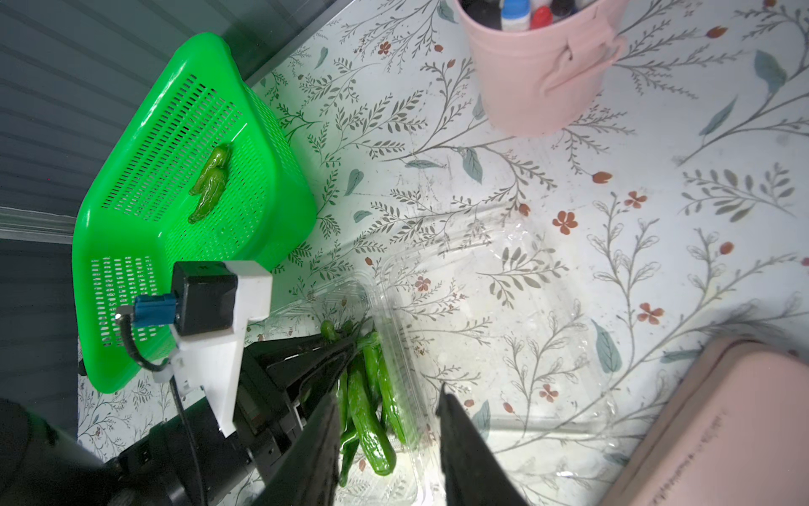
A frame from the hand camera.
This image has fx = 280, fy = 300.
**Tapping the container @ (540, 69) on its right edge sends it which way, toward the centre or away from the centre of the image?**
toward the centre

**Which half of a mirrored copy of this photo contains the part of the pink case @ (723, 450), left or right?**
left

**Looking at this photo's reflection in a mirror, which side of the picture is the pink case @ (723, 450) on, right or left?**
left

